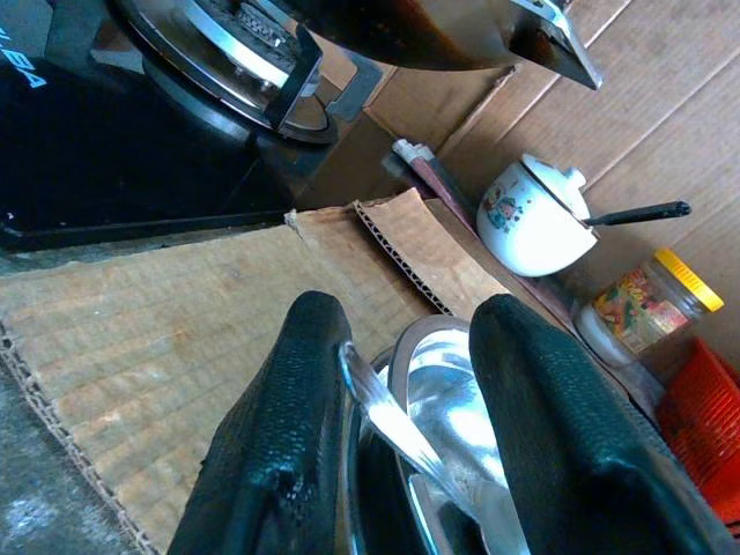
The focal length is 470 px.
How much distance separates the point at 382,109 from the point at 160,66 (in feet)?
1.18

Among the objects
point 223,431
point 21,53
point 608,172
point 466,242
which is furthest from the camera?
point 608,172

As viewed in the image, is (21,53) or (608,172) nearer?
(21,53)

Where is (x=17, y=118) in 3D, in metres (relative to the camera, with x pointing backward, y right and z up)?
(-0.164, -0.121, 0.054)

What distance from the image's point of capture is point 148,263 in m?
0.15

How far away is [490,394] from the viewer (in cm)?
9.2

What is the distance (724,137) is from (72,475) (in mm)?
581

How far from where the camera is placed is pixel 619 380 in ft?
1.49

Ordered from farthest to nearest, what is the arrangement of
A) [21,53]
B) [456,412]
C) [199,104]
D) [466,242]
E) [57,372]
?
[466,242]
[199,104]
[21,53]
[456,412]
[57,372]

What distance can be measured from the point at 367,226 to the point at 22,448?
0.633 feet

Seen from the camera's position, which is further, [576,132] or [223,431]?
[576,132]

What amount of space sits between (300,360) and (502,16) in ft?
0.70

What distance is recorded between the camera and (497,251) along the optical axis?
46.4 centimetres

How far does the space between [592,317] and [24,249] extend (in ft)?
1.54

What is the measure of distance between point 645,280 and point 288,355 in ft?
1.52

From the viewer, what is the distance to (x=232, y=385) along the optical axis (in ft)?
0.46

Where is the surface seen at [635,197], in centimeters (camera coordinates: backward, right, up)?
(-50.6, 28.9, 8.3)

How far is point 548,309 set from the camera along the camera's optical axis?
0.47 metres

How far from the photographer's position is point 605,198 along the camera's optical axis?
518mm

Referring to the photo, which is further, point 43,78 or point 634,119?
point 634,119

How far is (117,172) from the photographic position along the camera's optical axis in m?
0.18

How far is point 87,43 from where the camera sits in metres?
0.24

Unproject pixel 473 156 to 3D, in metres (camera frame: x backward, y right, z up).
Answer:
(-0.568, 0.128, 0.141)
